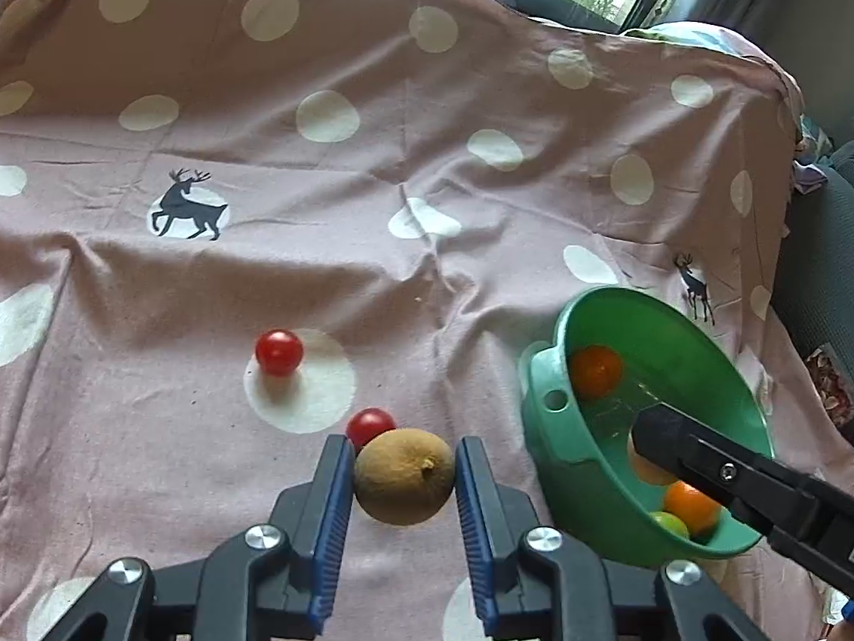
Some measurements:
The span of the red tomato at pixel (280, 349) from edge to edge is 0.029 m.
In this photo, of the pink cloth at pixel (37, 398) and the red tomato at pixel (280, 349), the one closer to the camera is the pink cloth.
